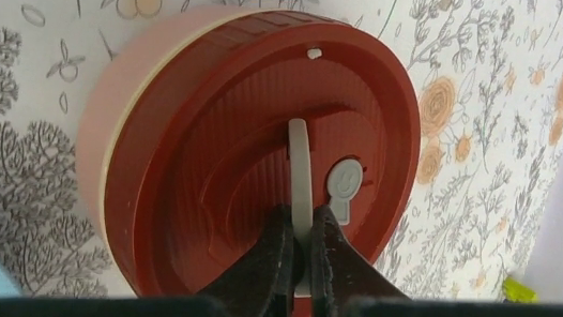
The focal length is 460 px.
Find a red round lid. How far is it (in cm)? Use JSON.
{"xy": [283, 65], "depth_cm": 13.1}
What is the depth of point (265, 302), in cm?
7.3
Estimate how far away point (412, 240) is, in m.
0.335
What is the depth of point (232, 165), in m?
0.133
